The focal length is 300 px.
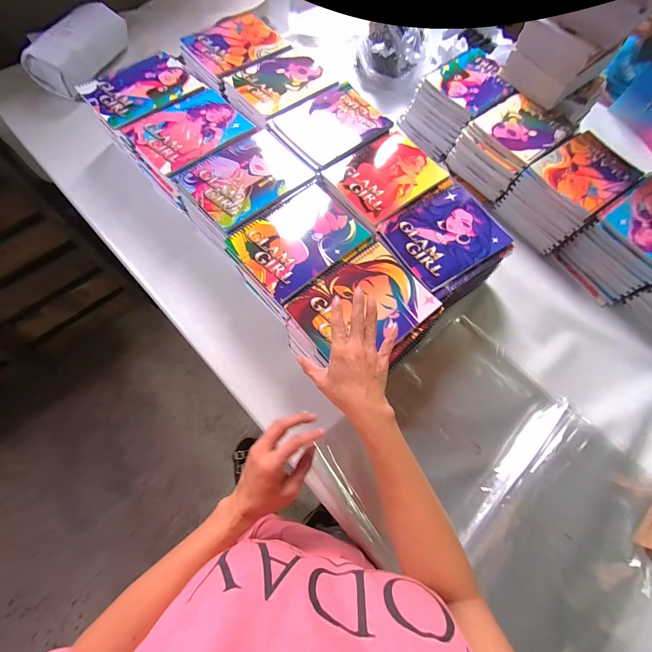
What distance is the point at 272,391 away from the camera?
51.3 cm

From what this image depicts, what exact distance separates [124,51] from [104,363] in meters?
1.155

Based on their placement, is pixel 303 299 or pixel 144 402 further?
pixel 144 402

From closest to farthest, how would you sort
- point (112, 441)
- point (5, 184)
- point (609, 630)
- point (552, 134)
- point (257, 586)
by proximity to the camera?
point (257, 586) → point (609, 630) → point (552, 134) → point (5, 184) → point (112, 441)

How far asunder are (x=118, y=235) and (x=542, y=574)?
3.052ft

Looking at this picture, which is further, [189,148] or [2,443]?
[2,443]

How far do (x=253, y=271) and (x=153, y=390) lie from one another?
1.032 m

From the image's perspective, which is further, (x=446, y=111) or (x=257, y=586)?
(x=446, y=111)

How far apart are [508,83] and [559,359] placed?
0.614 metres

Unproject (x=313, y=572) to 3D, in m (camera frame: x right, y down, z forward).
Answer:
(-0.010, 0.197, 0.239)

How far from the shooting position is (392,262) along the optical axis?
0.490m

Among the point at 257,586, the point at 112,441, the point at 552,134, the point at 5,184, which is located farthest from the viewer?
the point at 112,441

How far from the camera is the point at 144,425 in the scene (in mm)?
1184

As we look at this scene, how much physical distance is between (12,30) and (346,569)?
1356mm

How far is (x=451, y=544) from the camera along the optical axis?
289mm

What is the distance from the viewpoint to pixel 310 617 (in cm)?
20.5

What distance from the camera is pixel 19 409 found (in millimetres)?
1215

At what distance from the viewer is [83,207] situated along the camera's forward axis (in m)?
0.617

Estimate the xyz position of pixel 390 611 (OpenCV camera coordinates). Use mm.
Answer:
(47, 209, 219)

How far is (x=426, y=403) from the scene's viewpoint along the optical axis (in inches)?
20.43

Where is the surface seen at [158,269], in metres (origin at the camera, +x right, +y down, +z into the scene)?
(-0.325, -0.109, 0.579)

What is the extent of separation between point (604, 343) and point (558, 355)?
0.094 metres

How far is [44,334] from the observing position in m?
1.196
